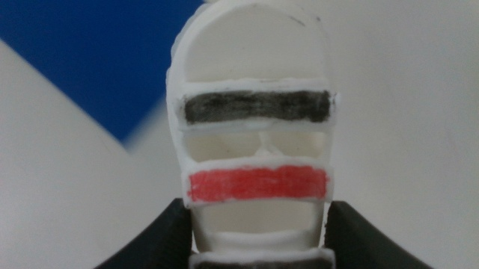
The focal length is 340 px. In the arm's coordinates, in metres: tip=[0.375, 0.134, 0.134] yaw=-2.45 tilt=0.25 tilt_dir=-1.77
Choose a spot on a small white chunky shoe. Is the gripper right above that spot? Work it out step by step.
Small white chunky shoe: pixel (254, 142)
Where the gripper would land: (255, 227)
Error right in the image ≈ -0.005 m
Error up in the image ≈ 0.035 m
Image right, in the arm's axes = (cos(yaw), sin(yaw)) = (cos(-2.45), sin(-2.45)) = (-0.770, -0.638)
Image up, in the arm's axes = (-sin(yaw), cos(yaw)) = (0.638, -0.770)
Move = error right · image right + error up · image up = -0.005 · (-0.770, -0.638) + 0.035 · (0.638, -0.770) = (0.026, -0.024) m
Target = tip + move = (0.375, 0.134) + (0.026, -0.024) = (0.401, 0.110) m
Distance to move = √(0.026² + (-0.024)²) = 0.035 m
Lined up (within 0.02 m)? 0.035 ≥ 0.02, so no
